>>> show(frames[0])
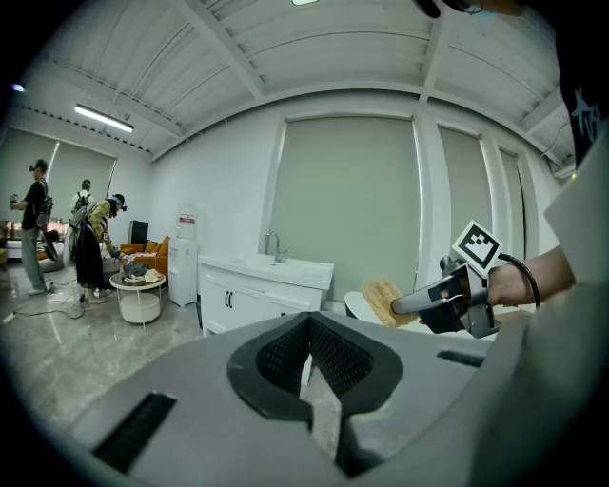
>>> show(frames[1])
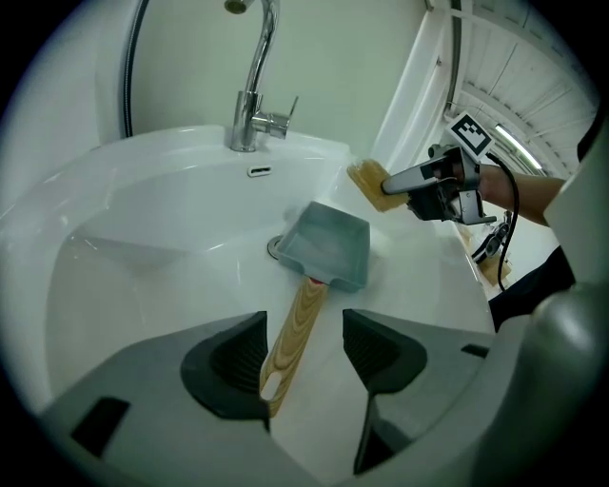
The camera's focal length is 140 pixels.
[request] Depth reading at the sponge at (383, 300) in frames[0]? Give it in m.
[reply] 0.21 meters
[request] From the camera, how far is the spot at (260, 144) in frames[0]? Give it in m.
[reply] 1.50 meters
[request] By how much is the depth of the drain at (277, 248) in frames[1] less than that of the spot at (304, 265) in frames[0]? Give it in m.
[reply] 1.03 meters
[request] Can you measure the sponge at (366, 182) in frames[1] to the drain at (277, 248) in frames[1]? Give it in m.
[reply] 0.18 meters
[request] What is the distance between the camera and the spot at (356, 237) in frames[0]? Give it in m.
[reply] 1.33 meters
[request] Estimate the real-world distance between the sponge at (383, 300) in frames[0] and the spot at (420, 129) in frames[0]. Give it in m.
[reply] 2.06 meters
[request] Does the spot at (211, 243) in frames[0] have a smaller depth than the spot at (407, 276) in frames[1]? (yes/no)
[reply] no
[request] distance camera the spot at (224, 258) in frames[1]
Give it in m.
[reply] 0.22 meters
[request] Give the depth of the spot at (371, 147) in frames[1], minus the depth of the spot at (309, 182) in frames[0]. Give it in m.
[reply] -0.57 meters
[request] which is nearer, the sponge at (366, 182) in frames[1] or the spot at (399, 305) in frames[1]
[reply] the sponge at (366, 182) in frames[1]
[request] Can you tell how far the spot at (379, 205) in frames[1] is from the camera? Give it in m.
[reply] 0.20 meters
